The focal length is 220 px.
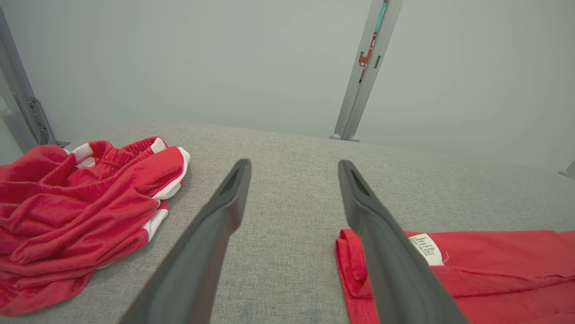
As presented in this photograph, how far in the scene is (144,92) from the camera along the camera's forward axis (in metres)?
0.655

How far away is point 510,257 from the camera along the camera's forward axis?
216 millimetres

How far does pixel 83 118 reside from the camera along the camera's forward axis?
69.3 centimetres

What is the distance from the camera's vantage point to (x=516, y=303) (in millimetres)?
180

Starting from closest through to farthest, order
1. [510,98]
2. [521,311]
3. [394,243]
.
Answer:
1. [394,243]
2. [521,311]
3. [510,98]

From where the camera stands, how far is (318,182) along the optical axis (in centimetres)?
29.0

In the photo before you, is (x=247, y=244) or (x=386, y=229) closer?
(x=386, y=229)

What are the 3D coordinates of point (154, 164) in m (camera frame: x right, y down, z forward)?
(-0.131, 0.009, 0.215)

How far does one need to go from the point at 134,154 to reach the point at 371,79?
62.3 centimetres

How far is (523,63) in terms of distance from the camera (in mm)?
621

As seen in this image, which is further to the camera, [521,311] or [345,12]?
[345,12]

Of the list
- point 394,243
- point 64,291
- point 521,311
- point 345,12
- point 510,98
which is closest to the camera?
point 394,243

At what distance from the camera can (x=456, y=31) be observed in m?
0.579

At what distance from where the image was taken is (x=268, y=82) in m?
0.647

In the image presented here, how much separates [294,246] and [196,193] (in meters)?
0.123

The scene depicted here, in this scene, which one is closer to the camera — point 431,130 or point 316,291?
point 316,291

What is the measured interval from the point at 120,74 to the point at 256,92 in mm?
400

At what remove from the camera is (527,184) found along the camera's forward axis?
0.393 metres

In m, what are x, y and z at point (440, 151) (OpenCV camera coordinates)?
(0.551, -0.011, 0.785)

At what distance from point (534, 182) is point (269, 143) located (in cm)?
52.0

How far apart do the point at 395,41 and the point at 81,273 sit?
2.437 ft

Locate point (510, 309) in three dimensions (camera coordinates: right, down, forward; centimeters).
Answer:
(19.2, 13.4, 17.6)

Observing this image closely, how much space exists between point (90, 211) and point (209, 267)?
0.504 feet
